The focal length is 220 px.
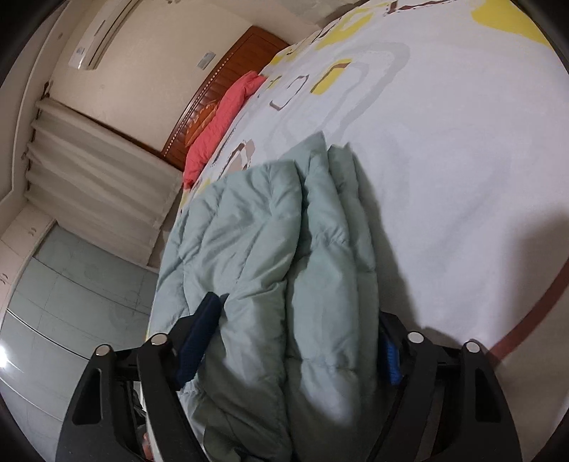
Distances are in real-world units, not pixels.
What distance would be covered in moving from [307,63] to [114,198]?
6.618 feet

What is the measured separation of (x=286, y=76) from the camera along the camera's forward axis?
0.554m

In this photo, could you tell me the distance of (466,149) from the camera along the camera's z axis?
3.19 inches

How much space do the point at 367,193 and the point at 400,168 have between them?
2.7cm

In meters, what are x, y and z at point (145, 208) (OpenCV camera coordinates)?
(-1.337, -0.287, 1.747)

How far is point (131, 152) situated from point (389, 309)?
2.027 meters

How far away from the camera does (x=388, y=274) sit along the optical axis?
100mm

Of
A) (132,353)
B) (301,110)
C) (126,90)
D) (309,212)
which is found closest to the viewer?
(132,353)

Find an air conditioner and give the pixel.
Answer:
(103, 32)

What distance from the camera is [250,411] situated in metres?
0.069

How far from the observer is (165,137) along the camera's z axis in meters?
1.524

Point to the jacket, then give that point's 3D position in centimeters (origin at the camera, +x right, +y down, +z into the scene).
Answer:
(284,248), at (-0.2, 0.5, 11.1)

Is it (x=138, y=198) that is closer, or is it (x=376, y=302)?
(x=376, y=302)

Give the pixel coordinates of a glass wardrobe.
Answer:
(71, 295)

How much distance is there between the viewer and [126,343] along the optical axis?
1.548 metres

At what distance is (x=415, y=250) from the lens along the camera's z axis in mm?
93

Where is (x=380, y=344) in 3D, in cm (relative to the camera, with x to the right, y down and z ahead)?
(3.9, 4.4, 7.9)

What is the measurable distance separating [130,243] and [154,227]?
1.739 feet

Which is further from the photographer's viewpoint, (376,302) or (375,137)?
(375,137)

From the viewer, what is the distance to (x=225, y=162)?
1.889ft
